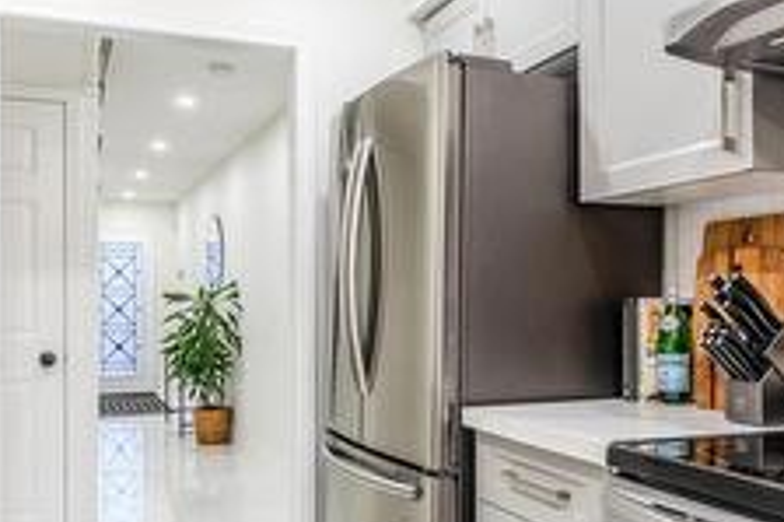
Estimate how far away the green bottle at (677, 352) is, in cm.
224.2
